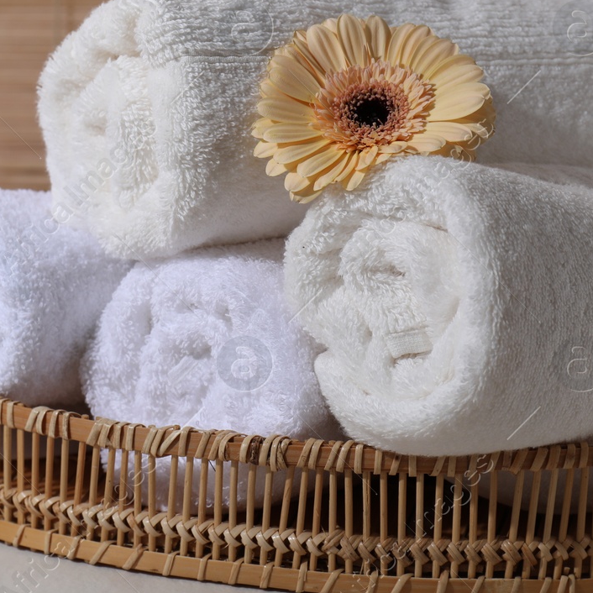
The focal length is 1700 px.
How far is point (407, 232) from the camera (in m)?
0.646
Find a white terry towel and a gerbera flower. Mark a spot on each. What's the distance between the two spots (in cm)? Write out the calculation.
White terry towel: at (217, 49), depth ≈ 70.2 cm
Gerbera flower: at (366, 103), depth ≈ 68.8 cm
Offset in the image plane ≈ 6.4 cm
Depth offset = 70.2 - 68.8 = 1.4 cm
Straight-line distance = √(offset in the image plane² + depth offset²) = √(6.4² + 1.4²) = 6.6 cm
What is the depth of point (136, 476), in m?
0.695
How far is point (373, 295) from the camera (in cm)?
65.5
